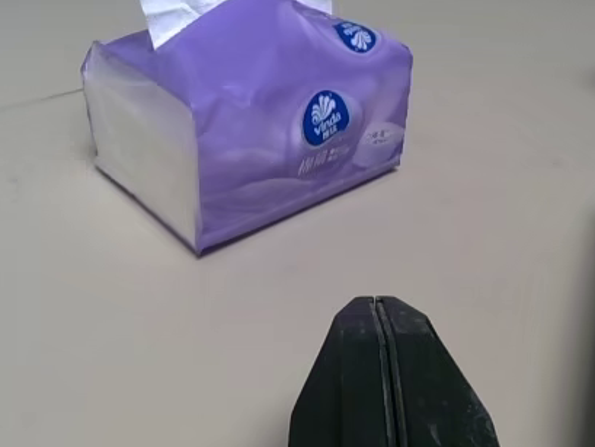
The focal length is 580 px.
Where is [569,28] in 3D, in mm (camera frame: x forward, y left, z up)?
(520, -250, 179)

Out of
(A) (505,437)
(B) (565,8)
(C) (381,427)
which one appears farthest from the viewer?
(B) (565,8)

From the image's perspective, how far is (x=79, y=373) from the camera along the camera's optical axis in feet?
0.577

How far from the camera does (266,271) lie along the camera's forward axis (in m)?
0.219

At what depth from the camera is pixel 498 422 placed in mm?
164

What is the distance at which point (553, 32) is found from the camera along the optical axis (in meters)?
0.505

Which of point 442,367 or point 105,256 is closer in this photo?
point 442,367

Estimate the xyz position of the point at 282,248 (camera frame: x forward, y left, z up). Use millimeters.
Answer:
(232, 6, -10)

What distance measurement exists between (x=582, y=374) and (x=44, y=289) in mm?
188

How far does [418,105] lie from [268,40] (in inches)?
6.28

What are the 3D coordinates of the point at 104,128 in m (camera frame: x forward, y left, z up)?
(0.259, 0.086, 0.042)

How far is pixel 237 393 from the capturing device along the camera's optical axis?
0.561 feet

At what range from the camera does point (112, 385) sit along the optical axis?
173 mm

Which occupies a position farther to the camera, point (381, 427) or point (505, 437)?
point (505, 437)

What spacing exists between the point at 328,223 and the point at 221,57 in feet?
0.265

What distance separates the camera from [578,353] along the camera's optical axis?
0.619 feet

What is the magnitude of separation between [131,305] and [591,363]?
0.159 m

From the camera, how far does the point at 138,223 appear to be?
0.243 metres

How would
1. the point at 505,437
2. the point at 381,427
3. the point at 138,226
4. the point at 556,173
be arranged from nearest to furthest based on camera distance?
1. the point at 381,427
2. the point at 505,437
3. the point at 138,226
4. the point at 556,173

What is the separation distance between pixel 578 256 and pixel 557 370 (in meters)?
0.070

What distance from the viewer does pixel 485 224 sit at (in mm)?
251

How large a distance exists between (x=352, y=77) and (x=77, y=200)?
13.1 centimetres
